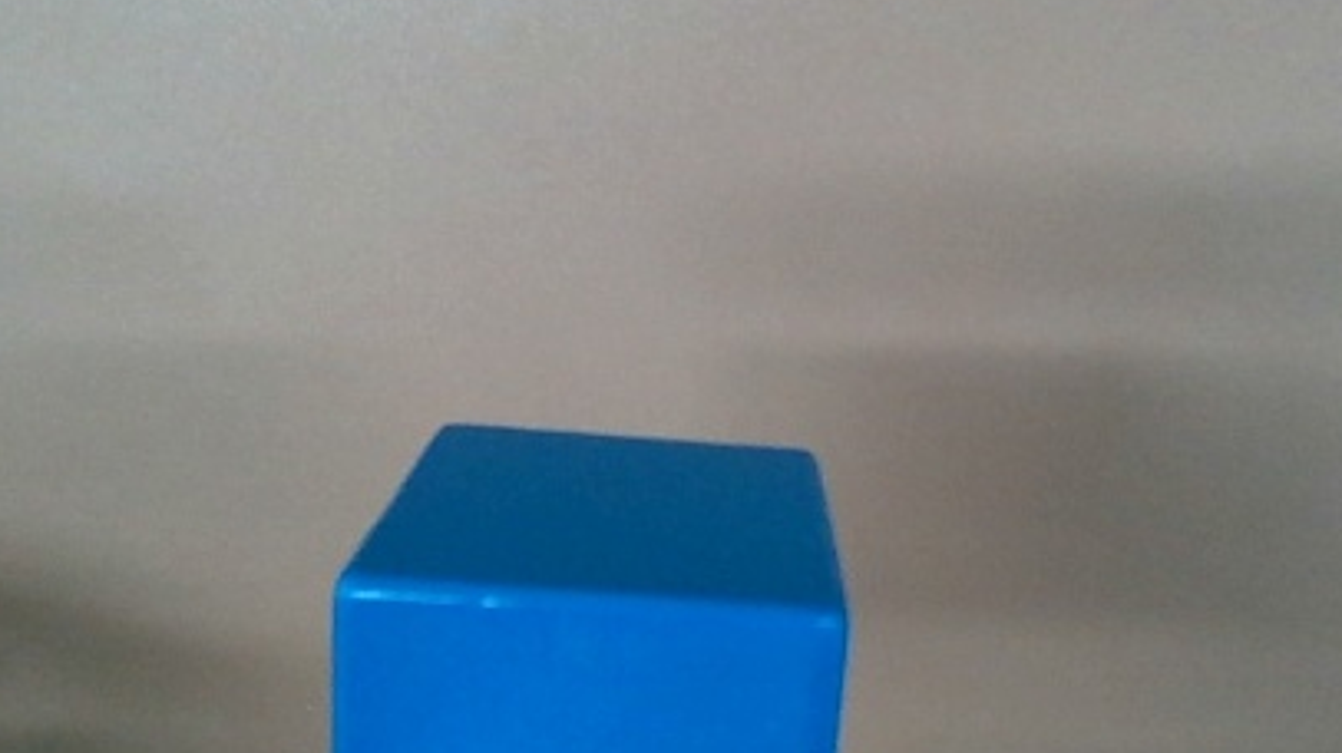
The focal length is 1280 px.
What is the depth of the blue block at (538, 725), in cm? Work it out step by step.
True size: about 5.1 cm
Opposite edges: (334, 711), (835, 746)
Size in pixels = sqrt((835 - 334)^2 + (746 - 711)^2) = 502 px
Depth = focal length * true size / size in pixels = 1280 * 5.1 / 502 = 13.0 cm
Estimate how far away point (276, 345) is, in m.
0.356
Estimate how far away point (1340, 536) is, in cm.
34.0
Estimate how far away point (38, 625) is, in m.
0.387
